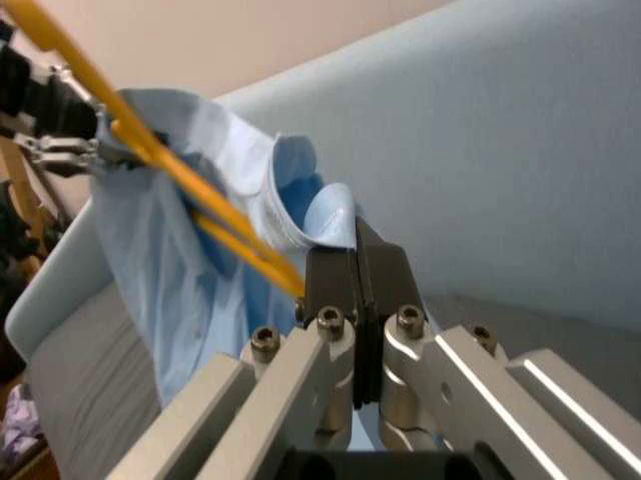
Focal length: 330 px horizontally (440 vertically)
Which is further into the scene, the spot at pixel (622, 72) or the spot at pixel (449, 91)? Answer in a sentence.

Out of the spot at pixel (622, 72) and the spot at pixel (449, 91), the one further from the camera is the spot at pixel (449, 91).

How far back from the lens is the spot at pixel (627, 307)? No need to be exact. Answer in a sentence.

The camera sees the spot at pixel (627, 307) at a depth of 18 in.

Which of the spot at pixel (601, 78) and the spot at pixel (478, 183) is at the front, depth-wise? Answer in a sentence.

Of the spot at pixel (601, 78) and the spot at pixel (478, 183), the camera is closer to the spot at pixel (601, 78).

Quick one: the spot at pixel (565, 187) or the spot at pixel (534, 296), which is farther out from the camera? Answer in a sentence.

Looking at the spot at pixel (534, 296) and the spot at pixel (565, 187), the one further back is the spot at pixel (534, 296).

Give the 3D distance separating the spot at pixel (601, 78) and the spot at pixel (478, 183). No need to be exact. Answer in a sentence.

From the spot at pixel (601, 78) to the spot at pixel (478, 183) it is 7 in.

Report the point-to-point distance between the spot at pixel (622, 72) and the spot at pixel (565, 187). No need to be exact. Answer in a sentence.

Measured point to point, the spot at pixel (622, 72) and the spot at pixel (565, 187) are 5 in apart.

